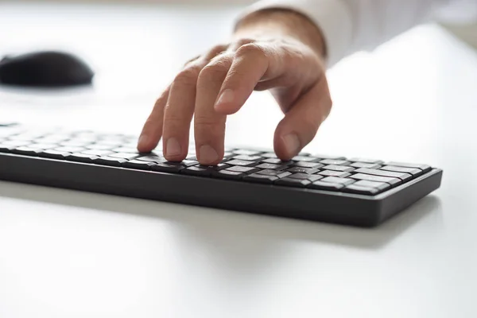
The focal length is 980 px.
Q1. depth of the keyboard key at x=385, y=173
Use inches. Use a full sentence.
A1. In this image, the depth of the keyboard key at x=385, y=173 is roughly 20.7 in.

